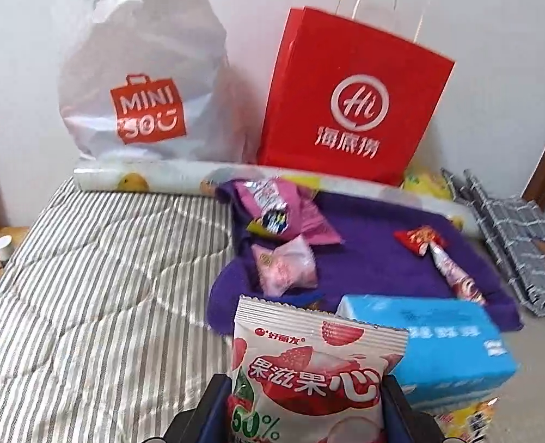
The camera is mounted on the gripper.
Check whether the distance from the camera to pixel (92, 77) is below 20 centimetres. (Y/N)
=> N.
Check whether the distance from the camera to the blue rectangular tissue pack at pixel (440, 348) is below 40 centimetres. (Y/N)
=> Y.
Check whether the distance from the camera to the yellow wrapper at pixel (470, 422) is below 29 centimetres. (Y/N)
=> Y.
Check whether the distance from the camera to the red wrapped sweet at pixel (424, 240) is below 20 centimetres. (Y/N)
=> N.
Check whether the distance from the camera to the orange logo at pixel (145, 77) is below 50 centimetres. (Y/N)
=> Y.
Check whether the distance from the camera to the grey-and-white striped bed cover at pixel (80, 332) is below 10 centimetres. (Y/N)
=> N.
